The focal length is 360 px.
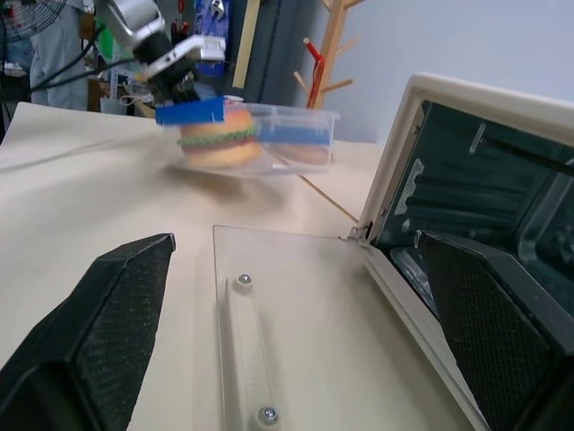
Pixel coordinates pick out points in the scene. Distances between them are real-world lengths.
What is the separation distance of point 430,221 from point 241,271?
0.189 metres

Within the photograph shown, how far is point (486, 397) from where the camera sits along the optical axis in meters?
0.069

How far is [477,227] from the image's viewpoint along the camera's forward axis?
366 mm

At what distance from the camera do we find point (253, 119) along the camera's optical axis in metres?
0.393

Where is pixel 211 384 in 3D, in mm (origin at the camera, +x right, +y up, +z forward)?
(-41, -100, 207)

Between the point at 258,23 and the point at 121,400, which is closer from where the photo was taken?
the point at 121,400

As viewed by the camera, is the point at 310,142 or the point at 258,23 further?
the point at 258,23

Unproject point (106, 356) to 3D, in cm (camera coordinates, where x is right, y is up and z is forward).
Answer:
(-3.0, -2.5, 6.1)

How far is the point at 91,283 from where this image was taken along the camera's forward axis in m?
0.067

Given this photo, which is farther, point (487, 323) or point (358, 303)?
point (358, 303)

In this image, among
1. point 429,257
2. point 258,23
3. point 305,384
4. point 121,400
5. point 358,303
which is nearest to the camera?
point 121,400

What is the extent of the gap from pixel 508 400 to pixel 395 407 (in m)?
0.174

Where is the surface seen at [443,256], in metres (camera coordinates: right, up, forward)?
(0.041, -0.010, 0.088)

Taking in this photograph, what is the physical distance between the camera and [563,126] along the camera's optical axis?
17.8cm

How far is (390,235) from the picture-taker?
0.340 meters

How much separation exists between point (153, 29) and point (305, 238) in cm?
28.7

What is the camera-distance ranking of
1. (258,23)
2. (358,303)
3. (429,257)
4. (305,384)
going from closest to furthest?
(429,257), (305,384), (358,303), (258,23)

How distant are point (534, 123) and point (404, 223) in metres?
0.156

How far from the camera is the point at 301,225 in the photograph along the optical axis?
42.2cm

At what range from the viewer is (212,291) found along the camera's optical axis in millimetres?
279

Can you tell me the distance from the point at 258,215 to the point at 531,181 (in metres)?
0.293

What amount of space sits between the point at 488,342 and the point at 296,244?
30.8cm

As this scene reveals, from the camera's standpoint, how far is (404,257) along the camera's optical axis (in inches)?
13.09
